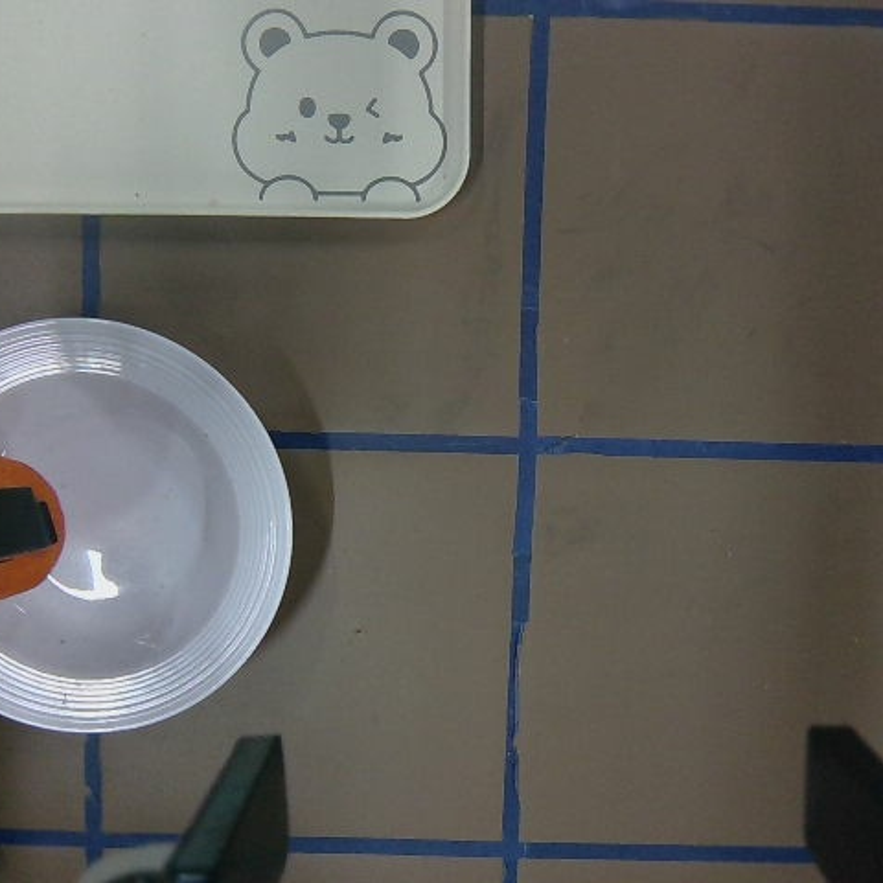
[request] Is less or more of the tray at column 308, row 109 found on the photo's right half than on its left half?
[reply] less
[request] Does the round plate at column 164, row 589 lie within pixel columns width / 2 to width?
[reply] no
